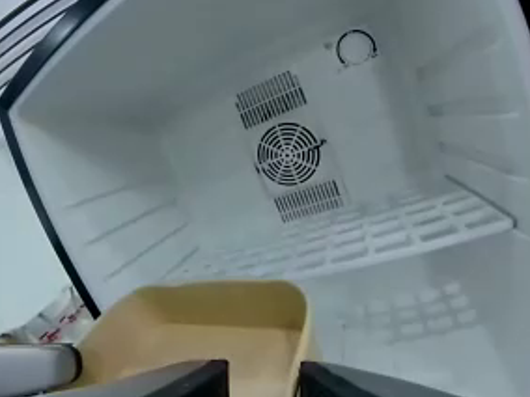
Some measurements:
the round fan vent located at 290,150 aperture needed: 0.079 meters.
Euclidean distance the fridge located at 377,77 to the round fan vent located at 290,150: 0.137 meters.
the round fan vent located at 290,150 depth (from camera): 0.345 meters.
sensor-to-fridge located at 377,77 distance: 0.294 meters.
